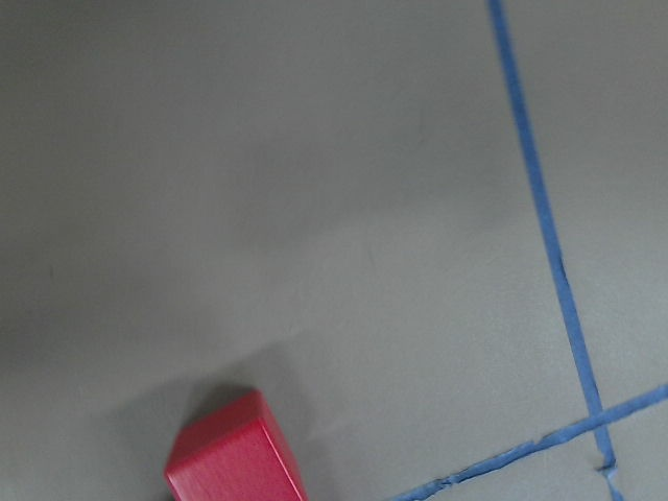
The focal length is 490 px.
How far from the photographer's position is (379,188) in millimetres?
288

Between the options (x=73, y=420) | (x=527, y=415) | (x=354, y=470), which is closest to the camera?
(x=73, y=420)

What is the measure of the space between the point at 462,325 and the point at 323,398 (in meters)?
0.095

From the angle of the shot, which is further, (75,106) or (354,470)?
(354,470)

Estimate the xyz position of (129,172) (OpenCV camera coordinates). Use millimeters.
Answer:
(-111, -44, 262)

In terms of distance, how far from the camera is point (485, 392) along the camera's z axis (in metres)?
0.299

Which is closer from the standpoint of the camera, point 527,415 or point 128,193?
point 128,193

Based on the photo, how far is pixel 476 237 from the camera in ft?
0.980

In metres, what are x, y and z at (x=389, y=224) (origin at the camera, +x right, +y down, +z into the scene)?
(0.033, -0.017, 0.289)

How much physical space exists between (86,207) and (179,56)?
9.6 cm

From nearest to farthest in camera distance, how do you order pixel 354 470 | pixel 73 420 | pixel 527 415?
pixel 73 420, pixel 354 470, pixel 527 415

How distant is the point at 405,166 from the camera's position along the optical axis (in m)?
0.291

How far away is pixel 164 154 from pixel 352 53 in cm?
12.3

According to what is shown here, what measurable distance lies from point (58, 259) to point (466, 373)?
0.787ft

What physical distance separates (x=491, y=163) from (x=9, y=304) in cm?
28.2

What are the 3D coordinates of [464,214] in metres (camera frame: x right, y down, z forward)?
(0.080, -0.024, 0.297)

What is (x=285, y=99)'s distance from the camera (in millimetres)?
278

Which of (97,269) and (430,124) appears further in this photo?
(430,124)

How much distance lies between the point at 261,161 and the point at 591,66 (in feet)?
0.728

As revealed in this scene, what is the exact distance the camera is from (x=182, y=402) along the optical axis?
10.50 inches

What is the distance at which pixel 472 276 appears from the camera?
0.978 ft

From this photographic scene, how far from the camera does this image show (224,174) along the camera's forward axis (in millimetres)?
271

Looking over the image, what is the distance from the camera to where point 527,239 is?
0.305 m
